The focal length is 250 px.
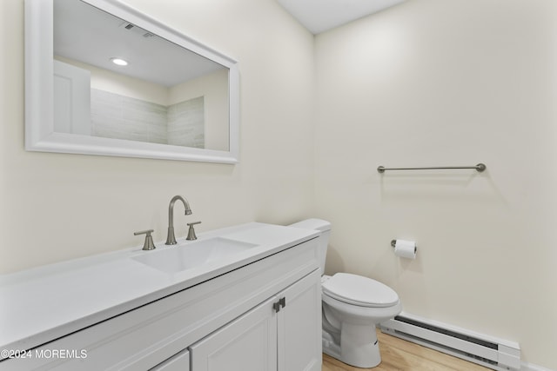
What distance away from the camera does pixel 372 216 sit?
2002mm

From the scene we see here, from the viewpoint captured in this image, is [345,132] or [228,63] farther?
[345,132]

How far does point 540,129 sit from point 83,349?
2212mm

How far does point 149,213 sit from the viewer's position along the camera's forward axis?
3.66 ft

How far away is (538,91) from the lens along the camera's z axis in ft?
4.75

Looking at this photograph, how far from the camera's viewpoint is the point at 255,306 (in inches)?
38.1

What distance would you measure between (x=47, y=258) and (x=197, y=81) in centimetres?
98

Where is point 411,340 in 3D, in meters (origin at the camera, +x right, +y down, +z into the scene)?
(0.93, 1.09, 1.79)

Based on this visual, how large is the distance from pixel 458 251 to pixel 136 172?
1.96 m

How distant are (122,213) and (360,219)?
1.66m

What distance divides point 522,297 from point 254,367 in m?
1.63

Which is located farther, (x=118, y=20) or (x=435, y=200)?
(x=435, y=200)

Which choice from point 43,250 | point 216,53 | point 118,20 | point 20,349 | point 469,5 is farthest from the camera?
point 469,5

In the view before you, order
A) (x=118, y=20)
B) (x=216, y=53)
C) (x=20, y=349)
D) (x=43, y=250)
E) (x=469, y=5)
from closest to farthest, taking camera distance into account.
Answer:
(x=20, y=349) → (x=43, y=250) → (x=118, y=20) → (x=216, y=53) → (x=469, y=5)

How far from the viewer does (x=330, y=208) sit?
2.21 m

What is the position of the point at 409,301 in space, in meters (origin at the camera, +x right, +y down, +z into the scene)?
(0.96, 0.85, 1.86)

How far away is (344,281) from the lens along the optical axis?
1.73 m

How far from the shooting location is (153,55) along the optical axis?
115 cm

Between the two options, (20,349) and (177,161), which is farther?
(177,161)

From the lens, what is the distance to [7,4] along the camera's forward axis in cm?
78

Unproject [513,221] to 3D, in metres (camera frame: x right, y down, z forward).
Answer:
(1.40, 0.21, 1.52)

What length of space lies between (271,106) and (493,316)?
1.97 meters

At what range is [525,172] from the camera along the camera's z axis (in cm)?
148
